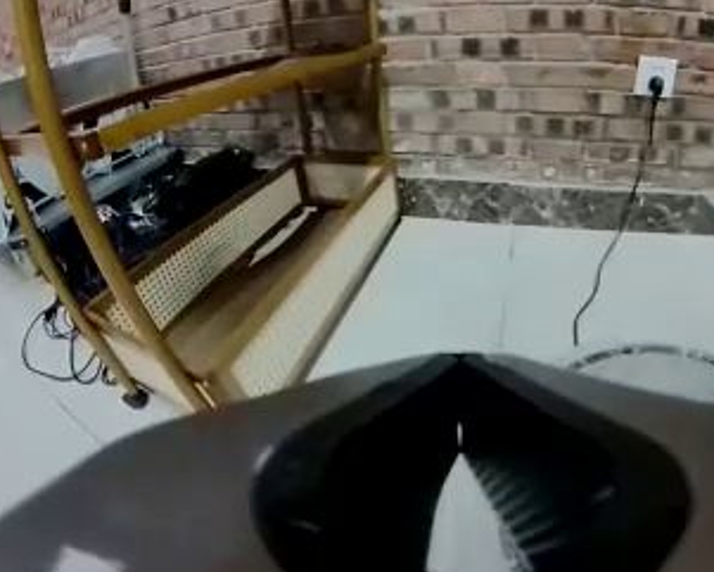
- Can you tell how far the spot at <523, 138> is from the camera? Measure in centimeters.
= 70.8
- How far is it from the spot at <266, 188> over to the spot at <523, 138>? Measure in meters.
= 0.632
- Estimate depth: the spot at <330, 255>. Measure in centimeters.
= 63.3
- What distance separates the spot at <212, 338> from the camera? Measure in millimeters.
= 677
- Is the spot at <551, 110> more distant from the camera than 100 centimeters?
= nope
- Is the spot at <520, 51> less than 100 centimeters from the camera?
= yep
